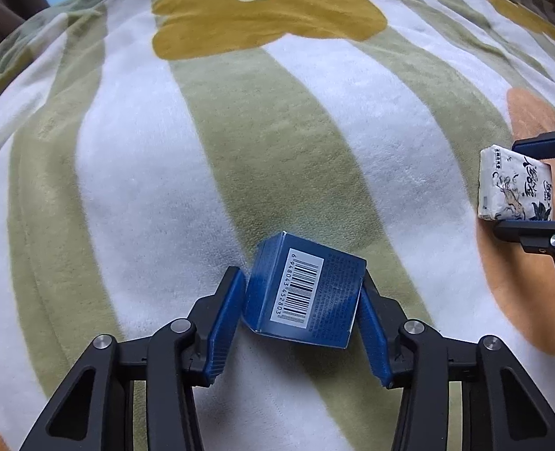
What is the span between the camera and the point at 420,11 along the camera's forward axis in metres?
0.230

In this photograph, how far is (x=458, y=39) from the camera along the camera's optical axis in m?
0.211

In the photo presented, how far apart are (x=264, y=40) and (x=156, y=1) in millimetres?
202

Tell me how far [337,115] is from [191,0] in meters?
0.250

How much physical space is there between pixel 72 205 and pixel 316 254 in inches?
5.14

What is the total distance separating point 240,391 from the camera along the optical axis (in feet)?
0.353

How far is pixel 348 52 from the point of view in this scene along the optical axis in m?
0.179

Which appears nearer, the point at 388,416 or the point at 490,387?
the point at 490,387

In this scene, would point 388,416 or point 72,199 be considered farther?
point 72,199

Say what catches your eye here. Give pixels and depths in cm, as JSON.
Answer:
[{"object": "small dark-blue box", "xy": [306, 294], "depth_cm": 9.8}, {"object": "pack", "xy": [516, 187], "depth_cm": 12.2}, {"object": "flowered blanket", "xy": [252, 133], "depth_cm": 14.7}]

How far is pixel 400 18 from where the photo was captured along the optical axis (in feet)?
0.711

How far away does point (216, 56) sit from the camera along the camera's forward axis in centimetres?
17.4

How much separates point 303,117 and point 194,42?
12.8 centimetres

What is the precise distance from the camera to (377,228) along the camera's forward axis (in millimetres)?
135

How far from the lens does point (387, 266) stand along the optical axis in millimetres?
129

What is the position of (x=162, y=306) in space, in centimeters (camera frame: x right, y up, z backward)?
(-5.4, -3.8, -11.7)

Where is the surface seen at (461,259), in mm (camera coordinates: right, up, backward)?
(100, -20, -127)

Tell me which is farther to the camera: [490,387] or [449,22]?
[449,22]
